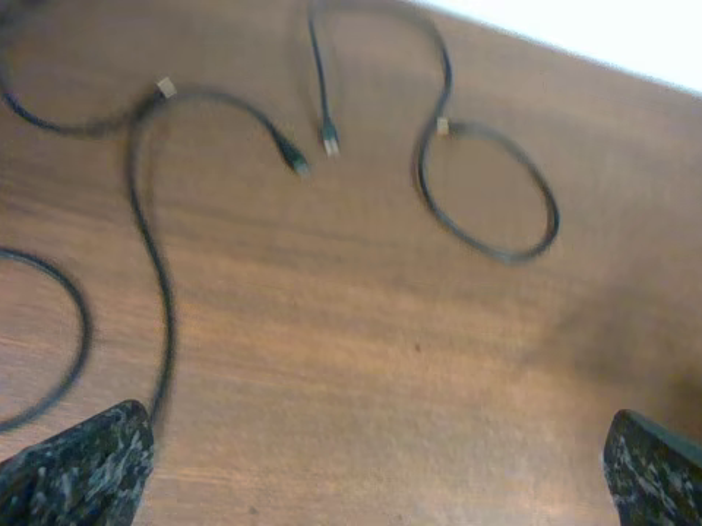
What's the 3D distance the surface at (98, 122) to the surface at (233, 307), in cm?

21.3

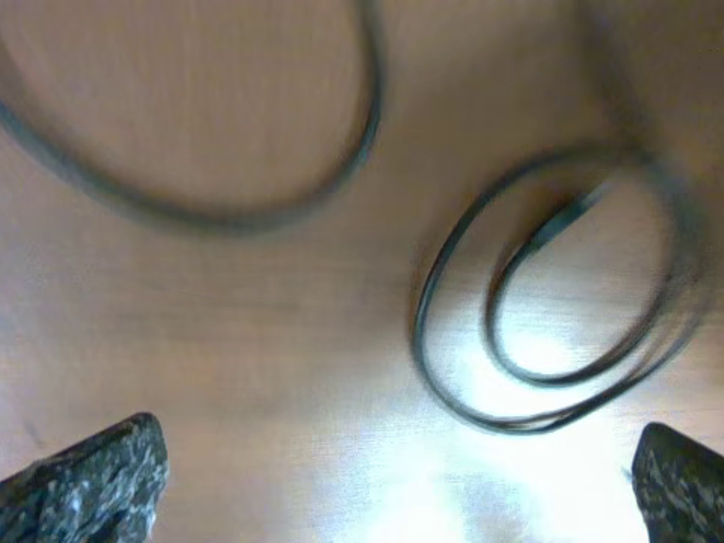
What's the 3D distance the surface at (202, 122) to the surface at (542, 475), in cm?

31.6

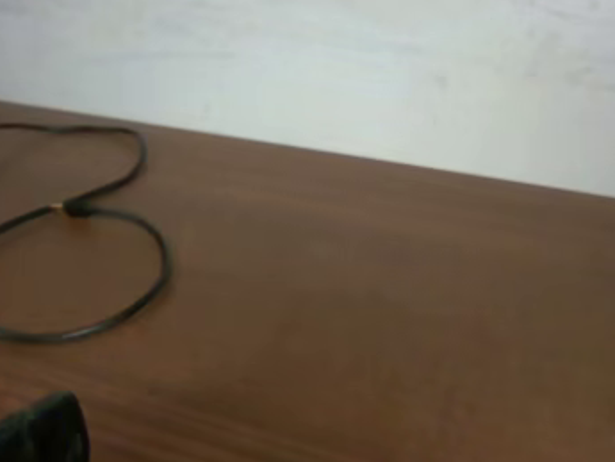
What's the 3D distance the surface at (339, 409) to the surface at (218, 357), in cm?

8.6

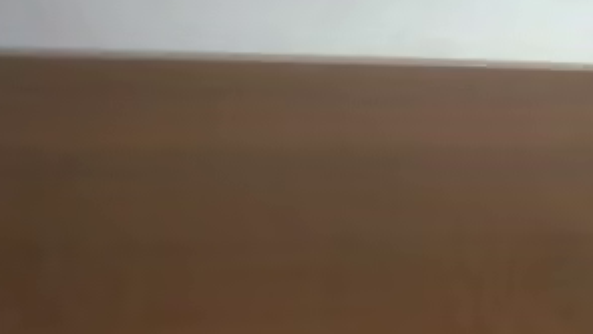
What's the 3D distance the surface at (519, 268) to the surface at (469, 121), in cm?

18.2

